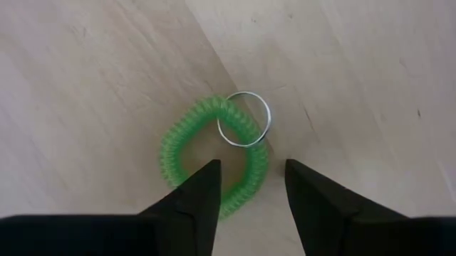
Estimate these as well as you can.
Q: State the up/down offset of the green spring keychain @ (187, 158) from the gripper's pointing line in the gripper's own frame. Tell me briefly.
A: Nudge it 8 mm up.
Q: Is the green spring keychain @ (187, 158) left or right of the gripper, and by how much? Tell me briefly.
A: It's 29 mm to the left.
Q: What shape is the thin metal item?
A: Circular
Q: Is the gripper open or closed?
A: It's open.
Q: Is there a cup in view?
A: No, there isn't.
